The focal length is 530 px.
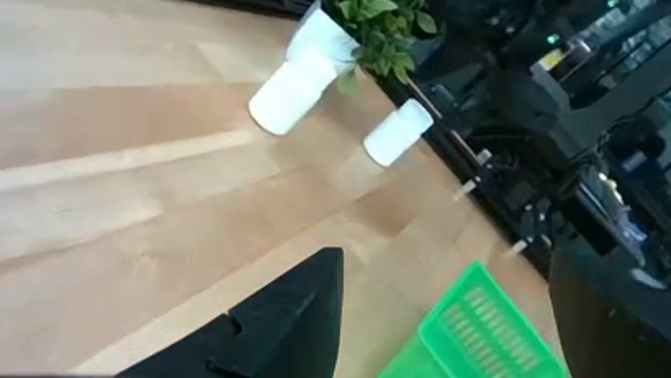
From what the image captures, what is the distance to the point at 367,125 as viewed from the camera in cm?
63.3

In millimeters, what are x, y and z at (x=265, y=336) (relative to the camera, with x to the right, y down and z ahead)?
(-9, 19, 69)

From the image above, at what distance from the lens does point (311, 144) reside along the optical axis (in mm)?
493

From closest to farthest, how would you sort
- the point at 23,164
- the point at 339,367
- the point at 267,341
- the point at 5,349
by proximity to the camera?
the point at 267,341, the point at 5,349, the point at 23,164, the point at 339,367

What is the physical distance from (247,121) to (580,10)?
0.30 metres

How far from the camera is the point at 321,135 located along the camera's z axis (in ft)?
1.72

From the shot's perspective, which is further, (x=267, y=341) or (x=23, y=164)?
(x=23, y=164)

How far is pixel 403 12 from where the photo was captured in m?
0.55

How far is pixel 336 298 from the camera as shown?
0.10m

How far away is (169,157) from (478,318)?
251mm

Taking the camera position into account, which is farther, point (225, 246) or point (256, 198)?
point (256, 198)

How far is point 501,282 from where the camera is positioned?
604mm

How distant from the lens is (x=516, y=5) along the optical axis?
0.43 metres

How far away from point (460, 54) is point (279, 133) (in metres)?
0.20

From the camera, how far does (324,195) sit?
450 millimetres

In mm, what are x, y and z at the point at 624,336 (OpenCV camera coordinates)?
(41, 21, 72)

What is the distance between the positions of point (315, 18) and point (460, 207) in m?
0.30

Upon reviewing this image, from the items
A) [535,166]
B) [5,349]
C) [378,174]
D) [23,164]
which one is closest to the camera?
[5,349]

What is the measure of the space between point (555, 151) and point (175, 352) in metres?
0.67

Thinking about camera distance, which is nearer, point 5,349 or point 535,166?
point 5,349

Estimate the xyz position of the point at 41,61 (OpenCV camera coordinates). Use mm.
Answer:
(-170, -75, 322)

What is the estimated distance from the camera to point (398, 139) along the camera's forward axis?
1.866 ft

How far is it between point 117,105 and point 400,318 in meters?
0.25
